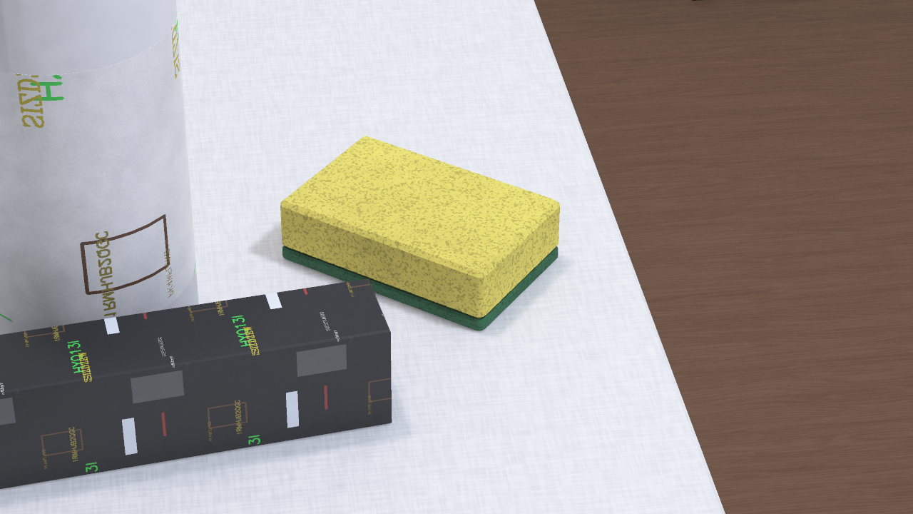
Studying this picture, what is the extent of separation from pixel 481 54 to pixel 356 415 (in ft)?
1.006

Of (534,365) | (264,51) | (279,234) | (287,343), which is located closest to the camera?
(287,343)

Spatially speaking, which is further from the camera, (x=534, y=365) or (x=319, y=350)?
(x=534, y=365)

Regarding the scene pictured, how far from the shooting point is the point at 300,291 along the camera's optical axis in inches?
33.21

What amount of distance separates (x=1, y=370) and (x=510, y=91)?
0.352 m

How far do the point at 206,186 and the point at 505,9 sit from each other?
0.225 m

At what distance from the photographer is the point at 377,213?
0.919 metres

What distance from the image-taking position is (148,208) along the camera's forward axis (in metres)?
0.815

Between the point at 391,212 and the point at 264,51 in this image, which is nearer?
the point at 391,212

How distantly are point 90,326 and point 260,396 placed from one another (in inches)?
2.79

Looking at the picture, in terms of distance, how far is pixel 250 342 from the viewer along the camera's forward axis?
816mm

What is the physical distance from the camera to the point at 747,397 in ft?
7.418

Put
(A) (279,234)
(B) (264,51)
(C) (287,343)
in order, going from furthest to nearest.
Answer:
(B) (264,51) > (A) (279,234) > (C) (287,343)

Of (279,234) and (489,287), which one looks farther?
(279,234)

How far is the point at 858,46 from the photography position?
2.887 meters

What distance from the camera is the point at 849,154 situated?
266.0cm

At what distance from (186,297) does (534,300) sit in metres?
0.154

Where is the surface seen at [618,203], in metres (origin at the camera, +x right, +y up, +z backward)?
(0.194, 0.064, -2.564)

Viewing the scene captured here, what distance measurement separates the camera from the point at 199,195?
38.76 inches

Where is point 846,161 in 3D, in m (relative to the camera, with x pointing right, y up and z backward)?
(0.482, 0.118, -2.646)

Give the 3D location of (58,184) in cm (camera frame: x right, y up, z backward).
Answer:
(-14.8, 2.7, -79.2)

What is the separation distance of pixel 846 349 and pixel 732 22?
2.432 feet

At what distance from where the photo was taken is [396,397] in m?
0.864
